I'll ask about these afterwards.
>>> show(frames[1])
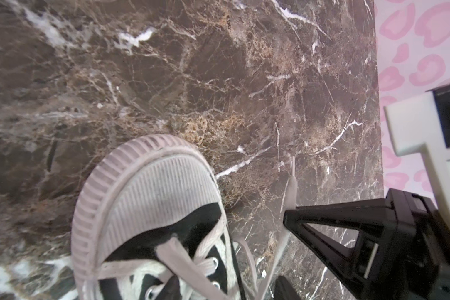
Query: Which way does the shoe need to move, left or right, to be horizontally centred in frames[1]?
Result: right
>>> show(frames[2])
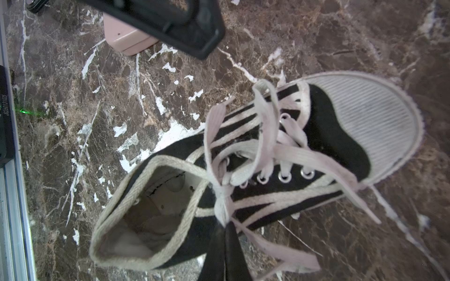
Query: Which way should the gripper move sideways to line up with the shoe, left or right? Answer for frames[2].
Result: right
